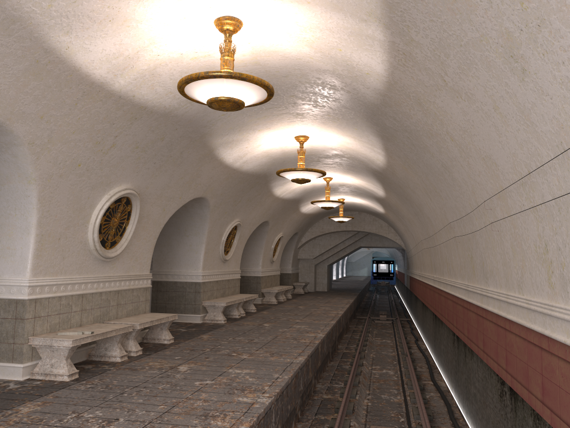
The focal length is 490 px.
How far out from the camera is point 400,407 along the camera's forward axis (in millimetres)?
9154

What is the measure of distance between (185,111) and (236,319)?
22.9ft

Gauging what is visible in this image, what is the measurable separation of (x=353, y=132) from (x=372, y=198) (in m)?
8.54

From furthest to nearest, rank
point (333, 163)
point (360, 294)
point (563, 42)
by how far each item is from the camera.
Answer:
point (360, 294), point (333, 163), point (563, 42)

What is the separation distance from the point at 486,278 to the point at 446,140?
182cm

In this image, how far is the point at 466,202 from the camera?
6194 mm

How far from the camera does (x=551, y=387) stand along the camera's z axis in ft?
12.3

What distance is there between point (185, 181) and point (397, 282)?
4054cm

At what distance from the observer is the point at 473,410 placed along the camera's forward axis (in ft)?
24.7

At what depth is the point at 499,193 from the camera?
15.3 feet

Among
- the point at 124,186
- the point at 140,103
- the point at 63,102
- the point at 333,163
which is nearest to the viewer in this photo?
the point at 63,102

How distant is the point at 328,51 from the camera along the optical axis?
5.53 metres

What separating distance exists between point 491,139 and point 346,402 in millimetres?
5978

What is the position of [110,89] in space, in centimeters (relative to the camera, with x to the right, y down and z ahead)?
(-206, -147, 584)

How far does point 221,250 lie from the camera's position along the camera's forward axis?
43.2ft

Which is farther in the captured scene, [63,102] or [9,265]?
[9,265]

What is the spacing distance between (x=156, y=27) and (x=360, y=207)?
1704 centimetres

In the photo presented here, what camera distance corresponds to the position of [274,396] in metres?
5.54

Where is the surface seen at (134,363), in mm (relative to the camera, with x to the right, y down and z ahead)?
(-2171, 2155, 7143)

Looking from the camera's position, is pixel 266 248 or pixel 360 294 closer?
pixel 266 248

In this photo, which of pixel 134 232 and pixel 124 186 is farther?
pixel 134 232

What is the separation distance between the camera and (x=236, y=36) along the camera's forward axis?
5.55 meters

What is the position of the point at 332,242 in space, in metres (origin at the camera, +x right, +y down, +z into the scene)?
(2.40, 1.42, 24.91)
